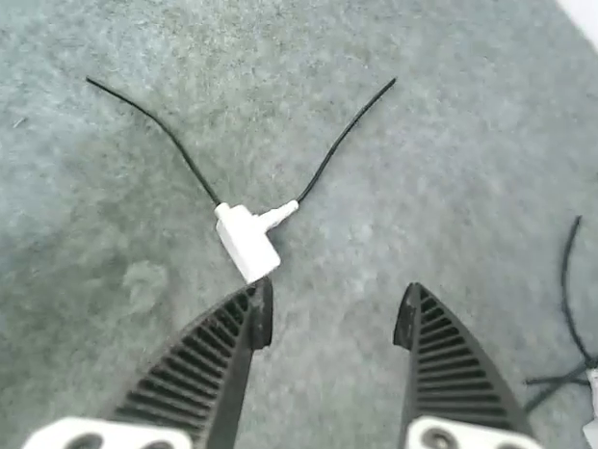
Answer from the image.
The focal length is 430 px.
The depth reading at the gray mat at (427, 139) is 0.358 m.
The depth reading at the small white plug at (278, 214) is 0.316 m.
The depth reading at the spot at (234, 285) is 0.312 m.
